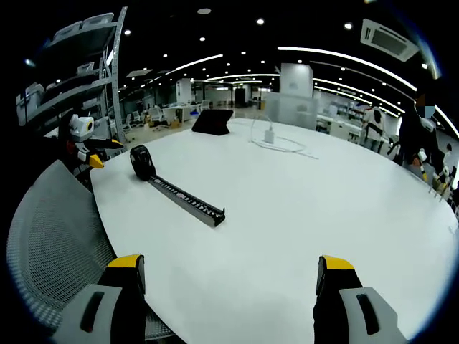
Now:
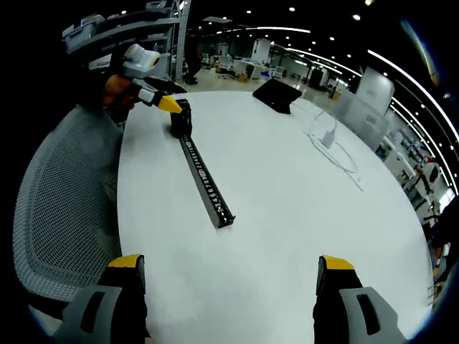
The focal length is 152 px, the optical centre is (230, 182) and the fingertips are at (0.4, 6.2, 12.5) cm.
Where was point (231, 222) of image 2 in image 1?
[223, 217]
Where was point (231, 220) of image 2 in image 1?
[223, 214]
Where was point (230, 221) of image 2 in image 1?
[222, 216]
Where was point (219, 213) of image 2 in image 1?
[209, 214]
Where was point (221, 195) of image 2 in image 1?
[204, 202]
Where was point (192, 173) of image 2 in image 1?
[170, 198]
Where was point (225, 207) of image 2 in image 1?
[212, 208]
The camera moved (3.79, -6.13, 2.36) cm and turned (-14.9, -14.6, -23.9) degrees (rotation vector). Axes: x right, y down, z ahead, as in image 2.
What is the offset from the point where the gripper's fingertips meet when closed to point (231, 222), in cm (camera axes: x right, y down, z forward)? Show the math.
Same point in image 1: (223, 217)
Lens distortion: small
With the camera's turn undone = (223, 217) rotated by (14.9, 14.6, 23.9) degrees = (256, 180)
Shift in y = 180 − 222 = -42 px
Pixels from centre = 180 − 182 = -2 px
Depth = (focal length × move down − pixels from centre × move ahead) ÷ shift = (152 × (-6.13) − (-2) × 2.36) ÷ (-42) = (-931.76 − (-4.72)) ÷ (-42) = -927.04 ÷ (-42) = 22.1 cm
Right of the camera ≈ 0.0 cm
Down from the camera ≈ 5.9 cm
Offset = (right, down, depth) − fingertips = (0.0, 5.9, 22.1) − (0.4, 6.2, 12.5) = (-0.4, -0.3, 9.6) cm
If I closed now, would that point be between the fingertips? no
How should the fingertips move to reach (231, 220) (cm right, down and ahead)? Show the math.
Same point in image 1: (223, 214)
Lens distortion: small
With the camera's turn undone = (223, 214) rotated by (14.9, 14.6, 23.9) degrees = (257, 178)
Shift in y = 178 − 220 = -42 px
Pixels from centre = 178 − 182 = -4 px
Depth = (focal length × move down − pixels from centre × move ahead) ÷ shift = (152 × (-6.13) − (-4) × 2.36) ÷ (-42) = (-931.76 − (-9.44)) ÷ (-42) = -922.32 ÷ (-42) = 22.0 cm
Right of the camera = (x − centre x) × depth ÷ focal length = (231 − 230) × 22.0 ÷ 152 = 0.1 cm
Down from the camera = (y − centre y) × depth ÷ focal length = (220 − 182) × 22.0 ÷ 152 = 5.5 cm
Offset = (right, down, depth) − fingertips = (0.1, 5.5, 22.0) − (0.4, 6.2, 12.5) = (-0.3, -0.7, 9.5) cm
If I closed now, would that point be between the fingertips? no
